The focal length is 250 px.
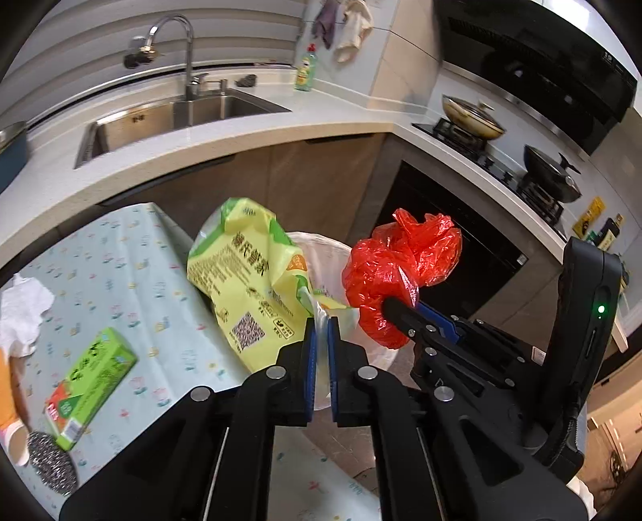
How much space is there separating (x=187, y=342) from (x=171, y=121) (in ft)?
2.696

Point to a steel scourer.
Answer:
[52,467]

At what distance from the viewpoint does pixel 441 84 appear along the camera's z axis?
985 millimetres

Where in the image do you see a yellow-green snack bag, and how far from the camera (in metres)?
[246, 280], 0.155 metres

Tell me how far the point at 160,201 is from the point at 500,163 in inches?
51.08

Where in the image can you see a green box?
[92, 380]

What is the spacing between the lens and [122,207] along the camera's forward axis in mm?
333

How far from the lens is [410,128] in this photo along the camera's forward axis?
76.8 cm

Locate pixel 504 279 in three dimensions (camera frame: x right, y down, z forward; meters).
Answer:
(0.666, 0.069, 0.719)

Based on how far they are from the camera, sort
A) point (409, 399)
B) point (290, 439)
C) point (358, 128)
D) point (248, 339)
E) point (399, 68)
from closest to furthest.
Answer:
point (409, 399) → point (248, 339) → point (290, 439) → point (358, 128) → point (399, 68)

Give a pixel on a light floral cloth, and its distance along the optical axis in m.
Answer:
(133,261), 0.265 m

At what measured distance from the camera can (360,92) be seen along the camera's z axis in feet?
2.638

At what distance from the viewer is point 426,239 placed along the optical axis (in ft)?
0.683

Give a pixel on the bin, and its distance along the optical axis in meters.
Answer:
[327, 256], 0.411 meters

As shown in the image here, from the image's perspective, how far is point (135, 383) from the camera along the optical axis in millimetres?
173

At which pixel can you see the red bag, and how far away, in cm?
[397,268], 17.7 cm

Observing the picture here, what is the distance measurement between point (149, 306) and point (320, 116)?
2.025ft

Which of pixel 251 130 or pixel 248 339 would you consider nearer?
pixel 248 339

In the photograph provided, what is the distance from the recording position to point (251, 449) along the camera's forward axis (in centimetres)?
4.5

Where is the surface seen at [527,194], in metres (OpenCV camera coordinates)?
(0.795, -0.253, 0.683)

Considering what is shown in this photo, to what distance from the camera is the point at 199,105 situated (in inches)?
26.06

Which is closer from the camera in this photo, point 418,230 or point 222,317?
point 222,317

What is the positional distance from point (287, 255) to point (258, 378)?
78 mm
